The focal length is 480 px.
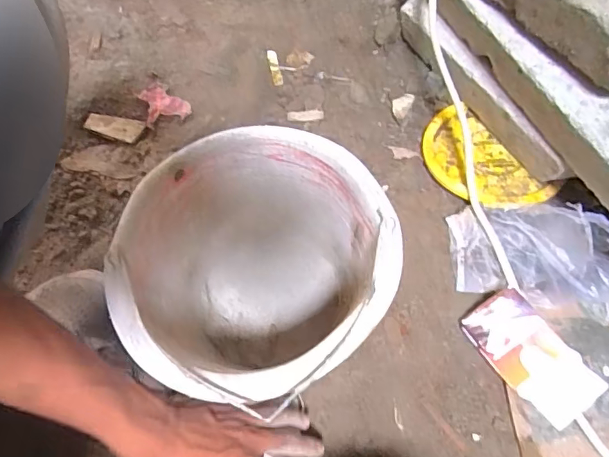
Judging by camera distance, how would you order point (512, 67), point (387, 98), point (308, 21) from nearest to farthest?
point (512, 67) → point (387, 98) → point (308, 21)

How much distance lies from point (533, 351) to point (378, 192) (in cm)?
24.8

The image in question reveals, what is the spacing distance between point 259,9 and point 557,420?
2.434ft

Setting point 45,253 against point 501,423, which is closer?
point 501,423

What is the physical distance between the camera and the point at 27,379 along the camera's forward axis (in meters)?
0.304

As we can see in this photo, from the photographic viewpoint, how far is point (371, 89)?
2.399 feet

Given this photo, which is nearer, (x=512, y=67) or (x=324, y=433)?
(x=324, y=433)

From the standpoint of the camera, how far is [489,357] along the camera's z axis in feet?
1.693

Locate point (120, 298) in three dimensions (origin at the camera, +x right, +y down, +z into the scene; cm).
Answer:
(-15.0, 5.7, 39.0)

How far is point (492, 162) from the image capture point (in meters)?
0.654

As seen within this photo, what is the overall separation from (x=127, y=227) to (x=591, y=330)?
0.502 meters

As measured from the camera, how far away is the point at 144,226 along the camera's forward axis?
43.7 centimetres

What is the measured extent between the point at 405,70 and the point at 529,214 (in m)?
0.312

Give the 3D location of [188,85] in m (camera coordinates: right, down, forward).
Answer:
(-0.179, -0.222, 0.739)

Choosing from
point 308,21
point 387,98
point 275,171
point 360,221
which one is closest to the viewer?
point 360,221

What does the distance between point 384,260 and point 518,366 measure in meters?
0.227

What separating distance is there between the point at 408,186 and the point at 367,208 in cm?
22.6

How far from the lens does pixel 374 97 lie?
2.381ft

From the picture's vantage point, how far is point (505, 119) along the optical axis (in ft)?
2.034

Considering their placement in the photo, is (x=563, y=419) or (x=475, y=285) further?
(x=475, y=285)

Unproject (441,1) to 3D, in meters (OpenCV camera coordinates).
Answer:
(0.181, -0.302, 0.634)

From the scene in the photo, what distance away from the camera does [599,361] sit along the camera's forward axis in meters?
0.518

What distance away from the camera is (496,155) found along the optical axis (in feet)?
2.171
